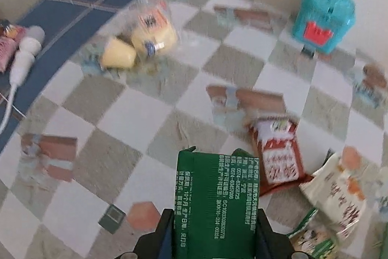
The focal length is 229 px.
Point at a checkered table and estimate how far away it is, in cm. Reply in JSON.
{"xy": [71, 124], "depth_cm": 22.6}
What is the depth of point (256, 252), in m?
0.101
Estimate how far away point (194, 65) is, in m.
0.267
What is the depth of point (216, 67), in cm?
26.8
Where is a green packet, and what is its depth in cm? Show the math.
Position in the image: (216, 224)
Opposite edges: (174, 219), (255, 224)
Size in pixels = sqrt((255 - 174)^2 + (224 - 219)^2) = 81 px
Physical size ≈ 3.8 cm
Depth = focal length * physical size / size in pixels = 229 * 3.8 / 81 = 10.7 cm
